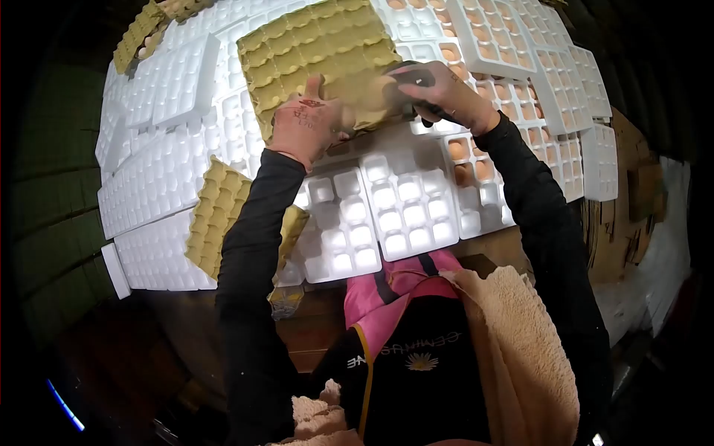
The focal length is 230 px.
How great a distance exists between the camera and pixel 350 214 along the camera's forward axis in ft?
1.860

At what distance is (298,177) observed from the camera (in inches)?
10.32

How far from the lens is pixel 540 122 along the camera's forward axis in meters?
0.432

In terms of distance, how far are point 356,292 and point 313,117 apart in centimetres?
42.8

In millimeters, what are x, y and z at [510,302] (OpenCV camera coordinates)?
(164, 92, 193)

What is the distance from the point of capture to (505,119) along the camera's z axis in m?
0.214

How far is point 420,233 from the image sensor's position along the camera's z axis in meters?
0.563

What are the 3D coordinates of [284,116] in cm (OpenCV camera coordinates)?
(-9.3, -12.6, 25.8)

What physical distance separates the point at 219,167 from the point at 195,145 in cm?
14.6

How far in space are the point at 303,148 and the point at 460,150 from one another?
0.396 meters

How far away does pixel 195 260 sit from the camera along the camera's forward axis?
1.642 feet

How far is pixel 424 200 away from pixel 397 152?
4.76 inches

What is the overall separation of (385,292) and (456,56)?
59.9 cm

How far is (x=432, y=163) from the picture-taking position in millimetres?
468

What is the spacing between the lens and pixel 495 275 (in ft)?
0.792

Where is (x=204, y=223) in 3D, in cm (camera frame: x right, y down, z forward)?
(-38.4, 1.7, 47.7)

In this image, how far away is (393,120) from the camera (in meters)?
0.402

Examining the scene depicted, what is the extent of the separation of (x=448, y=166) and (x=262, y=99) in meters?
0.403
